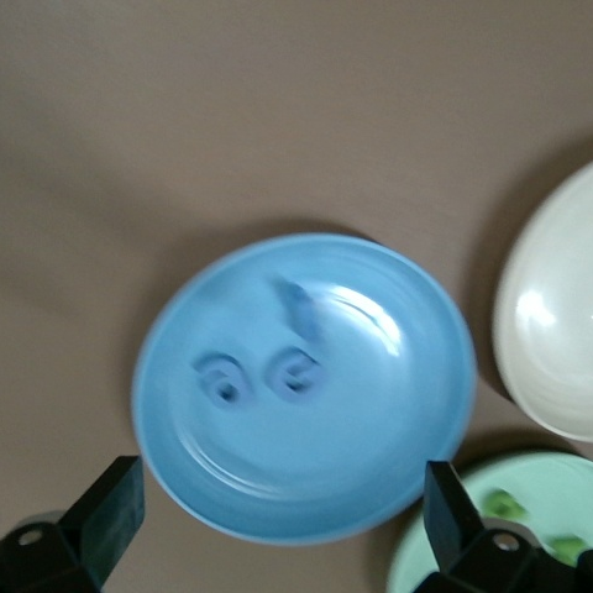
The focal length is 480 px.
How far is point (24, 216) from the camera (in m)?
0.242
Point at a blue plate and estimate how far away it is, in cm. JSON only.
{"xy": [412, 420], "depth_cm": 31.3}
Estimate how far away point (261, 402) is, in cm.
29.3
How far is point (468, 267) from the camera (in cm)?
29.8
